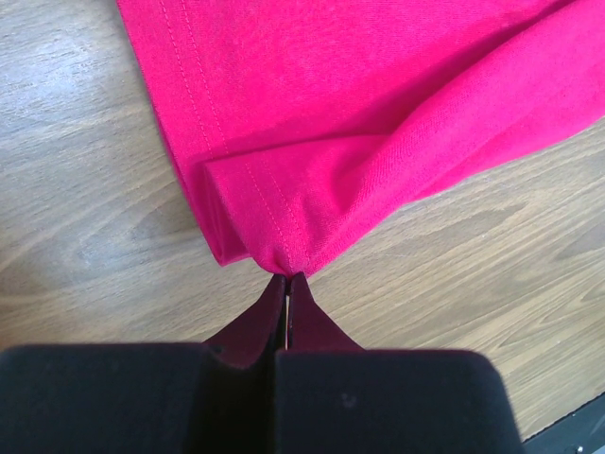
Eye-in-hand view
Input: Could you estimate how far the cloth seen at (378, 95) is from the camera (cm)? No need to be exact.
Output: 17 centimeters.
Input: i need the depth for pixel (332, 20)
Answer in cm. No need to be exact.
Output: 15 centimeters.
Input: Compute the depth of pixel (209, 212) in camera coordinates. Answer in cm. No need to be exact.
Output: 16 centimeters.
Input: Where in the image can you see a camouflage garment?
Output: I'd need a view that shows the camouflage garment, and this one doesn't.
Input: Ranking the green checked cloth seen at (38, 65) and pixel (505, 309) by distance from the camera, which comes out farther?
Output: There isn't a green checked cloth in this view.
